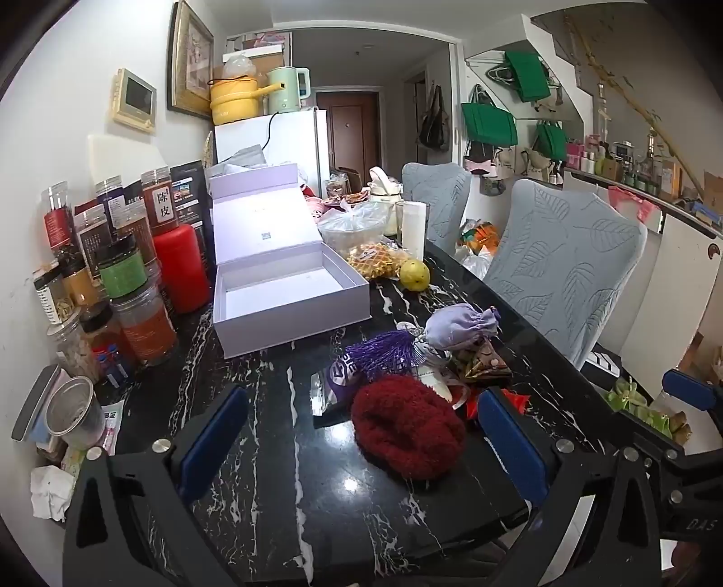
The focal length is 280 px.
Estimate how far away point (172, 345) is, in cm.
35.0
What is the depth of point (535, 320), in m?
0.572
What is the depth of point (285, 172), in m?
0.624
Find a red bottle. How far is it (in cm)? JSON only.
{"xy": [176, 247], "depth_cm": 39.3}
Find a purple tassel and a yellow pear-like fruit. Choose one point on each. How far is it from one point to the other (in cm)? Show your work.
Purple tassel: at (390, 351), depth ≈ 27.0 cm
Yellow pear-like fruit: at (412, 274), depth ≈ 45.4 cm
Offset in the image plane ≈ 11.3 cm
Depth offset = 45.4 - 27.0 = 18.4 cm
Total distance = √(offset in the image plane² + depth offset²) = √(11.3² + 18.4²) = 21.6 cm
